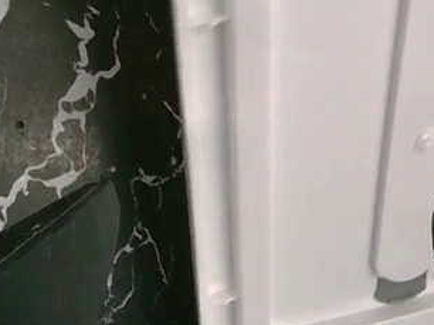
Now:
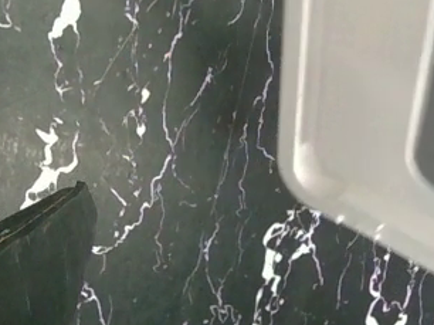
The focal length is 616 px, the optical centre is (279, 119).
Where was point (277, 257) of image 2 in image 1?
hidden
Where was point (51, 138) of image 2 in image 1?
[84, 35]
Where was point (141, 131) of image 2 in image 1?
hidden
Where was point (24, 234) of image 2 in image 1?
on the gripper
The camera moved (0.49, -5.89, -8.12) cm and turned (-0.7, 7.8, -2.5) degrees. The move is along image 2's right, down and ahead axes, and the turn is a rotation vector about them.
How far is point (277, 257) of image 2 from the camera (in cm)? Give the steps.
Match in image 1: hidden, so can't triangulate
Depth by eye ≈ 48.5 cm
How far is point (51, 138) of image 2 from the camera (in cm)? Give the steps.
Match in image 1: (84, 35)
Lens distortion: small
Without the rotation = (84, 35) rotated by (0.7, -7.8, 2.5) degrees = (-9, 12)
Parallax in y = 12 - 138 = -126 px
Pixels from centre = 12 - 119 = -107 px
Depth = (focal length * move down - pixels from centre * move ahead) / parallax = (616 * (-5.89) - (-107) * (-8.12)) / (-126) = (-3628.24 - 868.84) / (-126) = -4497.08 / (-126) = 35.7 cm
